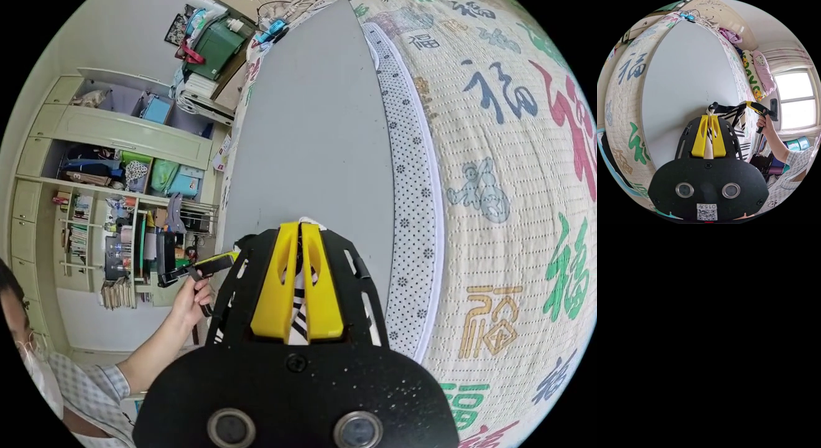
| the yellow-green cushion @ (752, 77) ↔ the surface at (689, 59) distance | 104.3 cm |
| the plain grey board @ (687, 77) depth value | 16.2 cm |
| direct distance the surface at (678, 73)–the surface at (755, 87) | 106.9 cm |
| the plain grey board @ (687, 77) → the surface at (761, 70) length | 117.6 cm |
| camera-to-yellow-green cushion @ (752, 77) distance | 80.2 cm |
